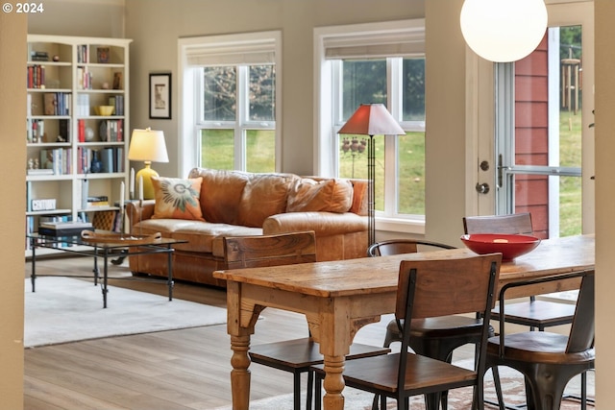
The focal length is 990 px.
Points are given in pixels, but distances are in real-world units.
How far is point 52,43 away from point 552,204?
588 centimetres

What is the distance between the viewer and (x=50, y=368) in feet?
17.3

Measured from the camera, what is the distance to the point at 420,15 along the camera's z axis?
25.0ft

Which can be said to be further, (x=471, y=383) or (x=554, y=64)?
(x=554, y=64)

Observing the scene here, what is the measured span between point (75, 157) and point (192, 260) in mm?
2499

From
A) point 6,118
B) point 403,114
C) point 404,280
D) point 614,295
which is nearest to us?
point 614,295

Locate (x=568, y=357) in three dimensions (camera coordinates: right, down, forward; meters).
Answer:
(0.89, 0.52, 3.38)

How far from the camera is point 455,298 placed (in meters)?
3.12

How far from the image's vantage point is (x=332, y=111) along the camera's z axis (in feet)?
27.8

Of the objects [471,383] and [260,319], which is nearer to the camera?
[471,383]

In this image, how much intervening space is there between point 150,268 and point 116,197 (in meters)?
2.34

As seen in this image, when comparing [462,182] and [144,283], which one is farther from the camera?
[144,283]

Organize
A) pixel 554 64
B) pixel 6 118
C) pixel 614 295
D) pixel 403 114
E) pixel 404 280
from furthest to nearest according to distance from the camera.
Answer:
1. pixel 403 114
2. pixel 554 64
3. pixel 404 280
4. pixel 6 118
5. pixel 614 295

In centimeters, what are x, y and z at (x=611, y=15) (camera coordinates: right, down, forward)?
(56, -35, 183)

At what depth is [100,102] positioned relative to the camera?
1021 cm

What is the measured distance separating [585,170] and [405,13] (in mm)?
2630

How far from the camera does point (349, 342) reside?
314 cm

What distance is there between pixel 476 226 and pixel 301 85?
4217 mm

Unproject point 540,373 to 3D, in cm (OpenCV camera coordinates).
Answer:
(80, 58, 342)

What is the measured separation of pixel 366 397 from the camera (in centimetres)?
462

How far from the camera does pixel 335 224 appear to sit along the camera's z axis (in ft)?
24.7

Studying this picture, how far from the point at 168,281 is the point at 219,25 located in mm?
3048

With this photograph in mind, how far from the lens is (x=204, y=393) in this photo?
15.6ft
